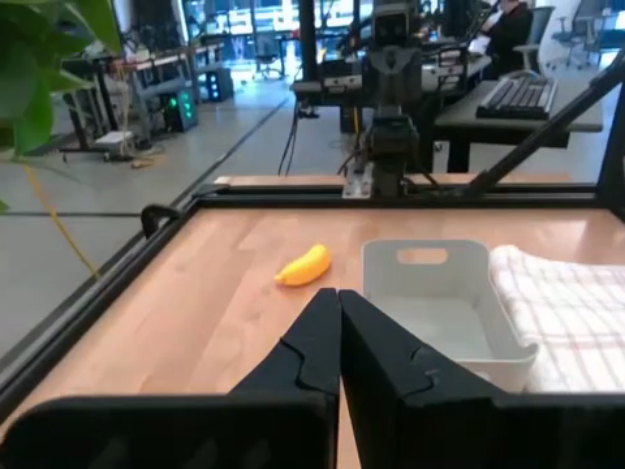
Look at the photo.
Prompt: Looking from the camera, where would a wedge on the tupperware stop it from drifting sideways into the banana, right or left?
Response: Left

Prompt: Suppose the tupperware gets bumped rightward in the photo. Does that move it toward the centre?
Response: No

